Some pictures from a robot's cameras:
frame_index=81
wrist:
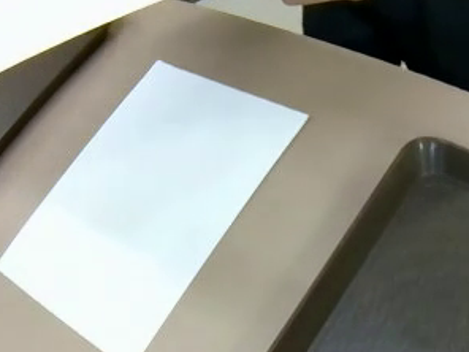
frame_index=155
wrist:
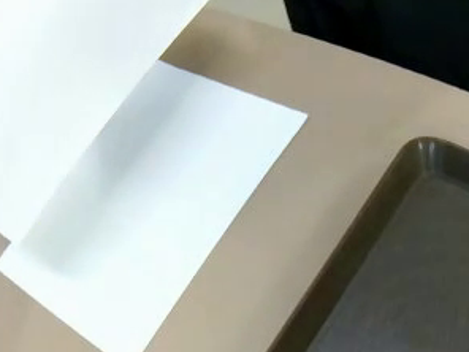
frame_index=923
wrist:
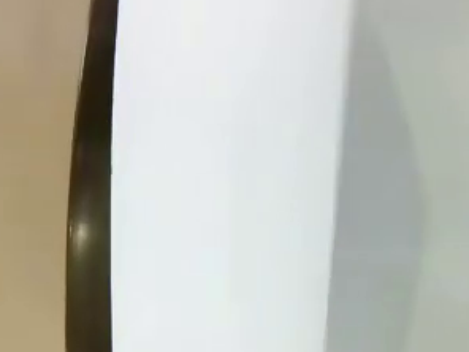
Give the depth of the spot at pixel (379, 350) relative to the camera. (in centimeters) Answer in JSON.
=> {"estimate_cm": 17.3}
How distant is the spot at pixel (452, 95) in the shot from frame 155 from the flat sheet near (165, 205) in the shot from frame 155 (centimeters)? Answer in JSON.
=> {"estimate_cm": 30.0}
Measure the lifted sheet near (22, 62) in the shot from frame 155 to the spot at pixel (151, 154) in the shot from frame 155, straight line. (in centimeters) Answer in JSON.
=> {"estimate_cm": 19.0}
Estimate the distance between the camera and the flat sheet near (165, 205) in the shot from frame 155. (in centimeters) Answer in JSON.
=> {"estimate_cm": 55.2}
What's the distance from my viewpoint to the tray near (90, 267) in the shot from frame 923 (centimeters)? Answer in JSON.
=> {"estimate_cm": 27.6}
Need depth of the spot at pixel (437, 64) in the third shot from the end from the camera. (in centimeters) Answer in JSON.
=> {"estimate_cm": 76.0}
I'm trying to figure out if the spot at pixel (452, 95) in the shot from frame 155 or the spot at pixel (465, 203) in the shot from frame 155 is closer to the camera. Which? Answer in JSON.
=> {"estimate": "spot at pixel (465, 203) in the shot from frame 155"}
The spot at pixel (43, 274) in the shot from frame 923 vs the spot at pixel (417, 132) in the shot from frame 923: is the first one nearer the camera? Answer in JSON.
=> {"estimate": false}
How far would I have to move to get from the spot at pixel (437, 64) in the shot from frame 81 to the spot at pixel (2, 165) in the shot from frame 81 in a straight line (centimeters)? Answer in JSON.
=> {"estimate_cm": 58.8}
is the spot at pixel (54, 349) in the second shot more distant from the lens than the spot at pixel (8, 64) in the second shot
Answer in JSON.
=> {"estimate": true}
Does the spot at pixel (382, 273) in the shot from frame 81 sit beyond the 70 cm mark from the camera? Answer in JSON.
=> {"estimate": false}
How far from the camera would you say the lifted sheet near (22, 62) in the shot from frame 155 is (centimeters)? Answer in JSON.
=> {"estimate_cm": 43.8}
